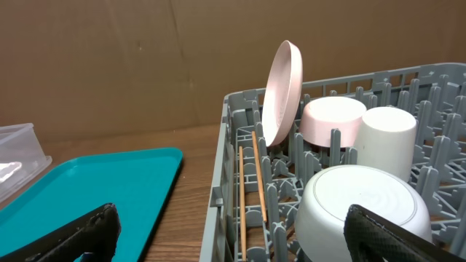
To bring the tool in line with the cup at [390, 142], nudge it right.
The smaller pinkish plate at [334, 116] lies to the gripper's right.
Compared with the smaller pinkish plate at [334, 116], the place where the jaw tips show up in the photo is lower.
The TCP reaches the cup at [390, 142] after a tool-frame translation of 18.4 cm to the right, 5.5 cm down and 17.1 cm forward.
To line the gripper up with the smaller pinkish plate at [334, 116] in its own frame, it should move 15.9 cm to the right and 6.1 cm down.
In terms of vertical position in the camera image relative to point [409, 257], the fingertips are further up.
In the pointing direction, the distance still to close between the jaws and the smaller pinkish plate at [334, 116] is 27.2 cm.
